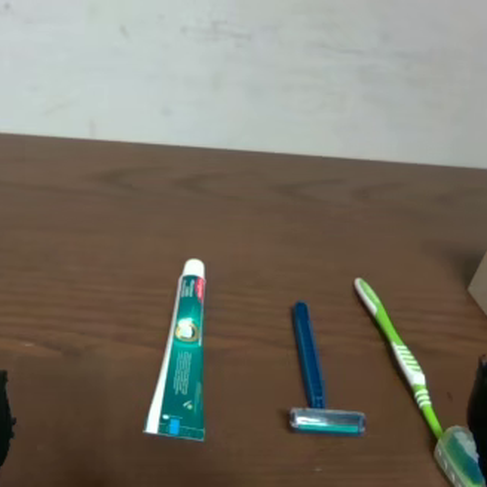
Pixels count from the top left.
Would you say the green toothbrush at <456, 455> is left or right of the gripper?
Hmm, right.
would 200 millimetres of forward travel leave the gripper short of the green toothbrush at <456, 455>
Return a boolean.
false
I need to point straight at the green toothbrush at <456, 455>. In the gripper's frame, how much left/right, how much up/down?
It's 125 millimetres right and 159 millimetres down.
